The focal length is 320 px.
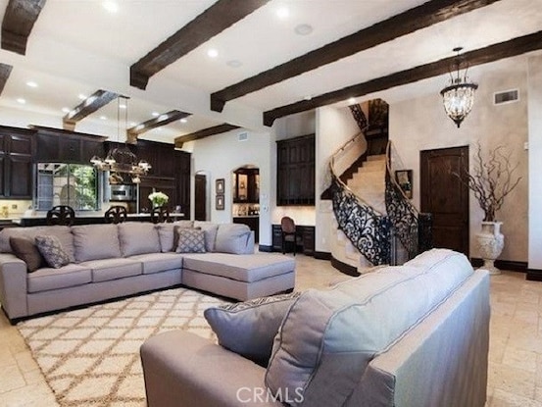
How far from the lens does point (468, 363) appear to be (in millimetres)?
1419

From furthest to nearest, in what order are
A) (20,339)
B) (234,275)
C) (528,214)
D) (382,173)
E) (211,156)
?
(211,156)
(382,173)
(528,214)
(234,275)
(20,339)

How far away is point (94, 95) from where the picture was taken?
6.63 metres

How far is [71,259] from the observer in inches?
155

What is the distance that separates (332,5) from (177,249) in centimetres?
379

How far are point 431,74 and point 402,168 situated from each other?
2359 mm

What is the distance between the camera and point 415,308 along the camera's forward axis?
3.57 feet

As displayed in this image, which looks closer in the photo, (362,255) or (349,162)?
(362,255)

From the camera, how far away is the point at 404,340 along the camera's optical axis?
93 centimetres

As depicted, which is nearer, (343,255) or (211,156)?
(343,255)

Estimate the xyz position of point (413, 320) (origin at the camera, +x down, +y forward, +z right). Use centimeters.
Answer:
(38, 106, 47)

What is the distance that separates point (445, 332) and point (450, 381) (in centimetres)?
24

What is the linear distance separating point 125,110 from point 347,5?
19.6 ft

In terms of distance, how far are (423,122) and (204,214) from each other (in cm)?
730

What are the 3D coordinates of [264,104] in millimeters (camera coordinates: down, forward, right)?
(-2301, 7510, -158)

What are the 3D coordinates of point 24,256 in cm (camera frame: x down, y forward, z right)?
(56, 345, -261)

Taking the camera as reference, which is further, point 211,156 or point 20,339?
point 211,156

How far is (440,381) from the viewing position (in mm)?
1082

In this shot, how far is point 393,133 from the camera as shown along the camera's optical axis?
7.35m

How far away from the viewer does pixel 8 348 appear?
8.85 feet

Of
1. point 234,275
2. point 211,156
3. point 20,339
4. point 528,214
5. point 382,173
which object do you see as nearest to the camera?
point 20,339

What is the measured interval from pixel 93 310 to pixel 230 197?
6282 millimetres

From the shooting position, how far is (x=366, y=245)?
18.4ft
